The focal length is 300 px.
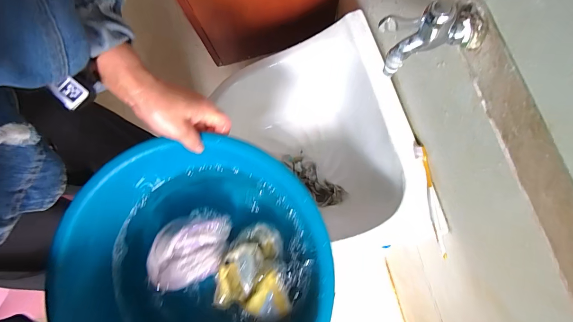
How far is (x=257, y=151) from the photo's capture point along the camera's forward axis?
38.4 cm

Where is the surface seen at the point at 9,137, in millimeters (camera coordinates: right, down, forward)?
(-205, -17, 225)

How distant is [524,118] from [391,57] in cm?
13.8

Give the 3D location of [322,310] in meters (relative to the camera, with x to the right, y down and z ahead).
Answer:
(0.041, 0.170, 0.346)

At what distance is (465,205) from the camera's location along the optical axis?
419 mm

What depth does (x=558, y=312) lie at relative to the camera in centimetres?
29.9

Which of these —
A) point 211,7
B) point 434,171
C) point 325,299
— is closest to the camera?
point 325,299

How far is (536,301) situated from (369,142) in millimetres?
485

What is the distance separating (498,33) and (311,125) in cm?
54.1

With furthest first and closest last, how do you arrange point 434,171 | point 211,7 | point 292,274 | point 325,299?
point 211,7 > point 434,171 > point 292,274 > point 325,299

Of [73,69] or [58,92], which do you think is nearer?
[73,69]

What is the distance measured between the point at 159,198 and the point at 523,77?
18.83 inches

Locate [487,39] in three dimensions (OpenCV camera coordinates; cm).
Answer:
(19.4, -11.8, 29.5)

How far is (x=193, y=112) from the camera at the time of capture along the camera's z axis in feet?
1.140

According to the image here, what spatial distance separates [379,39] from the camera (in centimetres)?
59.4

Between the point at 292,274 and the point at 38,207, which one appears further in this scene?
the point at 292,274

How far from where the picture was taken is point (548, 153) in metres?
0.259

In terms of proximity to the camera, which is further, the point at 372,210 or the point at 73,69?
the point at 372,210

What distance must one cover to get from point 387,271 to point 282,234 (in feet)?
2.382

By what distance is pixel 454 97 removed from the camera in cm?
37.5

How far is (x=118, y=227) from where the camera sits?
45.2cm

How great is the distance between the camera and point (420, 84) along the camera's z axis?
45.6 cm

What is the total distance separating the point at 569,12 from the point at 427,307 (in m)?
0.667
